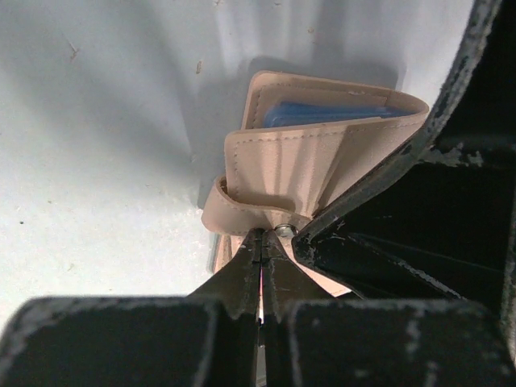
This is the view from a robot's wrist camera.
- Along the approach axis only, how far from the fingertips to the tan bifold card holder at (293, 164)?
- 1.0 centimetres
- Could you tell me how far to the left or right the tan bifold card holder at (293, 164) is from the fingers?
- Right 1.2 centimetres
